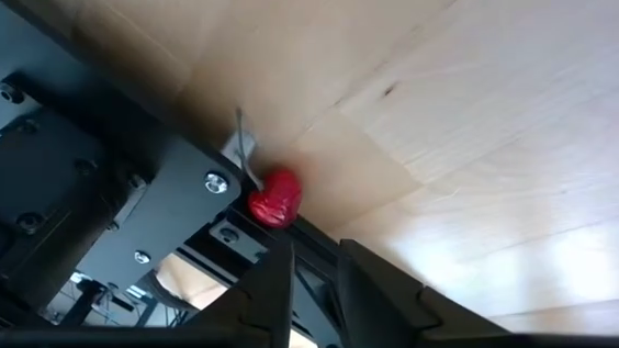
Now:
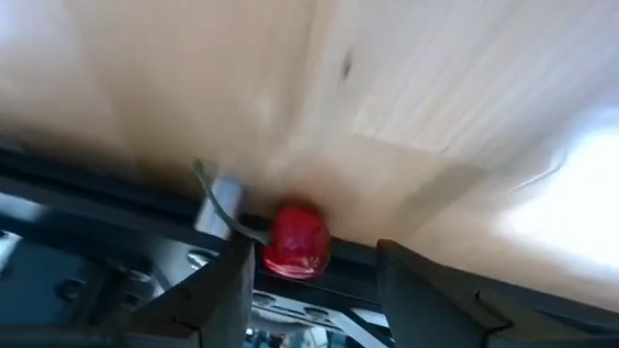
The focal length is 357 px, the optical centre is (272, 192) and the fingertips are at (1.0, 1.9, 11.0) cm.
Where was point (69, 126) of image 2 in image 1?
[149, 39]
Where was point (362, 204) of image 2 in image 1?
[330, 188]
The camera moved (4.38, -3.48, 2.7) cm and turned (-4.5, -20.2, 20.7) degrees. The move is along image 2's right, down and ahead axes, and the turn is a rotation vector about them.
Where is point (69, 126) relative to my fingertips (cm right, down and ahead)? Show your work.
Same point in image 1: (149, 39)
Lens distortion: small
Without the rotation = (149, 39) rotated by (4.5, 20.2, -20.7) degrees = (227, 48)
Shift in x = 227 - 69 = 158 px
Pixels from centre = 227 - 272 = -45 px
Depth = (focal length * move right - pixels from centre * move ahead) / shift = (357 * 4.38 - (-45) * 2.7) / 158 = (1563.66 - (-121.5)) / 158 = 1685.16 / 158 = 10.7 cm
Right of the camera = (x - centre x) * depth / focal length = (69 - 272) * 10.7 / 357 = -6.1 cm
Down from the camera = (y - centre y) * depth / focal length = (126 - 192) * 10.7 / 357 = -2.0 cm
Offset = (right, down, depth) - fingertips = (-6.1, -2.0, 10.7) - (1.0, 1.9, 11.0) = (-7.1, -3.9, -0.3) cm
Between the fingers? no
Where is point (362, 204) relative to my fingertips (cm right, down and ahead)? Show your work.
Same point in image 1: (330, 188)
Lens distortion: small
Without the rotation = (330, 188) rotated by (4.5, 20.2, -20.7) degrees = (460, 110)
Shift in x = 460 - 362 = 98 px
Pixels from centre = 460 - 272 = 188 px
Depth = (focal length * move right - pixels from centre * move ahead) / shift = (357 * 4.38 - 188 * 2.7) / 98 = (1563.66 - 507.6) / 98 = 1056.06 / 98 = 10.8 cm
Right of the camera = (x - centre x) * depth / focal length = (362 - 272) * 10.8 / 357 = 2.7 cm
Down from the camera = (y - centre y) * depth / focal length = (204 - 192) * 10.8 / 357 = 0.4 cm
Offset = (right, down, depth) - fingertips = (2.7, 0.4, 10.8) - (1.0, 1.9, 11.0) = (1.7, -1.5, -0.2) cm
Between the fingers? maybe
